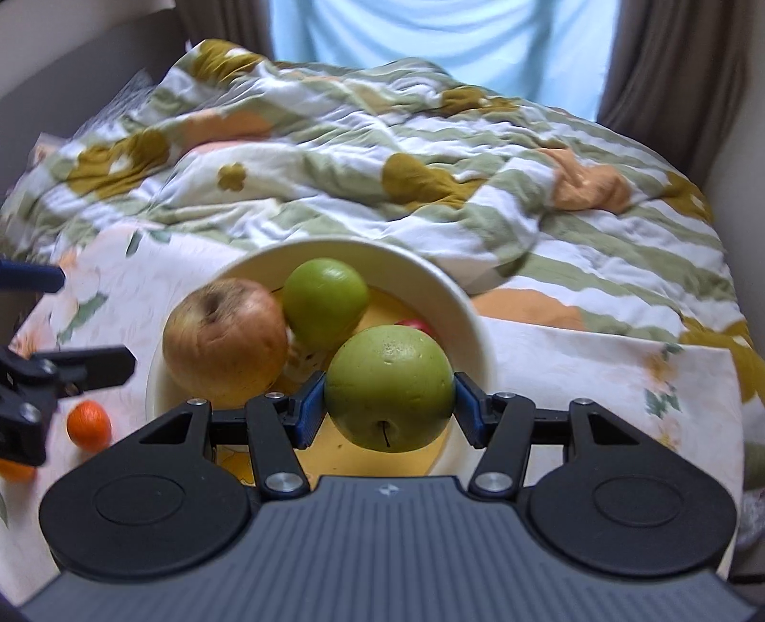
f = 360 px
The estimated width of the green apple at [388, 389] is 0.045 metres.
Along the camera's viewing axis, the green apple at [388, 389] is 0.111 metres out.
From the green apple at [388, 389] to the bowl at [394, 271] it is 0.130 metres.
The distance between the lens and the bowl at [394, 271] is 0.233 metres.
